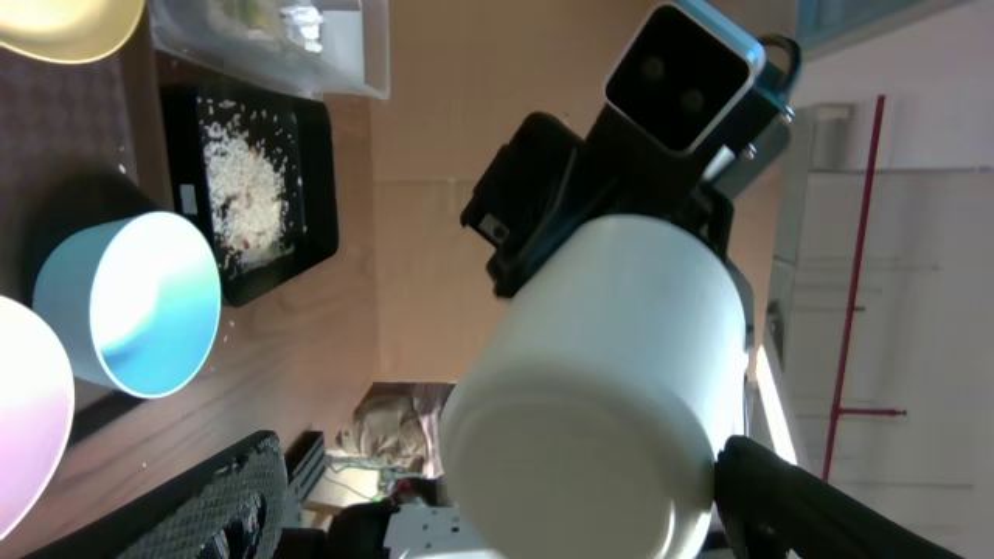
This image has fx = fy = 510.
Input: Would lifting the yellow plate at (67, 31) straight up in the picture leave it on the right side of the image?
Output: No.
Input: If this photo were flipped left to right, which half would the part of the yellow plate at (67, 31) appear in, left or right?
Output: Right.
Input: If you push the cup sideways from its left side, as seen from the camera, does it move toward the gripper or away from the gripper?
Output: Toward the gripper.
